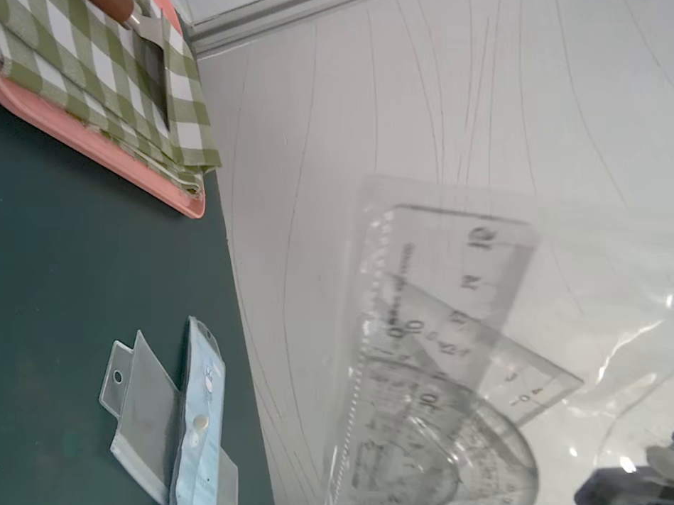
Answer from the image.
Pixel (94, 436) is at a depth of 24 cm.
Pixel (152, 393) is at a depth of 32 cm.
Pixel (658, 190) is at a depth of 64 cm.
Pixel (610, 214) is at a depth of 63 cm.
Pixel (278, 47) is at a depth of 67 cm.
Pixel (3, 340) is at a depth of 19 cm.
